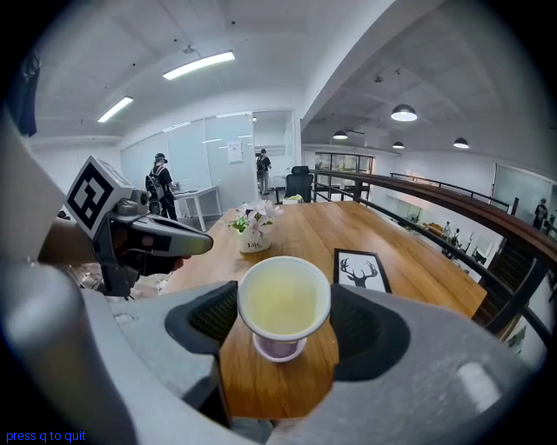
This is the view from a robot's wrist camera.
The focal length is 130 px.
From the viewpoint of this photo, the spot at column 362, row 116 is 3.6 meters away.
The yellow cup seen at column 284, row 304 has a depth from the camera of 0.1 meters.
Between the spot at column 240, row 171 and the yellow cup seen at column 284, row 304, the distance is 3.1 meters.
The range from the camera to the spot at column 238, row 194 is 3.0 meters.
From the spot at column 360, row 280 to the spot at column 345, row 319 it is 0.3 meters.
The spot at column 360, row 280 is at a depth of 0.3 meters.
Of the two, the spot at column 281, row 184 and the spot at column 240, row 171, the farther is the spot at column 281, row 184.
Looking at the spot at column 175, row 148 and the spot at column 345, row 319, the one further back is the spot at column 175, row 148.
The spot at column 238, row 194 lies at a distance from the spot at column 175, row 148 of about 2.0 meters.
